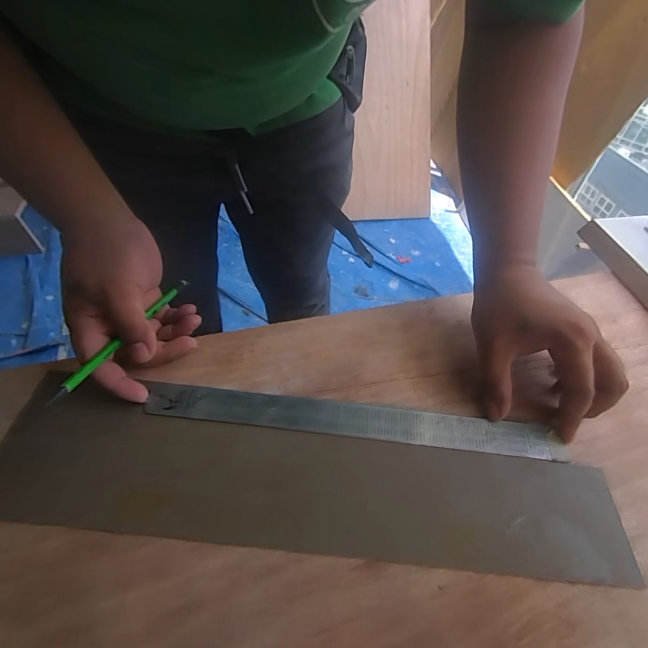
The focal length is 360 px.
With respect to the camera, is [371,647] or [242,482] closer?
[371,647]

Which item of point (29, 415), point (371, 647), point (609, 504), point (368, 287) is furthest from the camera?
point (368, 287)

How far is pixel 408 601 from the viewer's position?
222 millimetres

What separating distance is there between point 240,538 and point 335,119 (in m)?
0.456

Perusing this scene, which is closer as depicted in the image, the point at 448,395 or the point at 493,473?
the point at 493,473

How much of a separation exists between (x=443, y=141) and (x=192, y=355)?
6.155 feet

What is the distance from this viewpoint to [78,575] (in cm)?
23.2

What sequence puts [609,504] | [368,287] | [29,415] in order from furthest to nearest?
[368,287] → [29,415] → [609,504]

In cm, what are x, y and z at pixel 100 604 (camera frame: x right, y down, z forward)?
(-12.9, 16.2, 22.4)

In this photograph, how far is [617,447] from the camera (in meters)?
0.279

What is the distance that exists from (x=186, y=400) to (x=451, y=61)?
2.085 m

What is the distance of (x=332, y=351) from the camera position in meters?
0.336

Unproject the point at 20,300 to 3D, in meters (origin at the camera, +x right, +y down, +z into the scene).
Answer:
(-1.004, -0.080, 1.255)

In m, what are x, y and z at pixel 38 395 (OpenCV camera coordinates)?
(-0.226, 0.056, 0.304)

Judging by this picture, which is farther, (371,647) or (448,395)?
(448,395)

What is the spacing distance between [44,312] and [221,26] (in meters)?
1.211

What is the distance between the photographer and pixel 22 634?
21.8cm

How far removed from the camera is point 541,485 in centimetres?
26.1

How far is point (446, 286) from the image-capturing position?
1.264 m

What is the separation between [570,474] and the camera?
266 millimetres

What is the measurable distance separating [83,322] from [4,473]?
0.117 metres

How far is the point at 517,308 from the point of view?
0.275 metres

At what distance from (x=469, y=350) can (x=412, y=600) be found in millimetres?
200
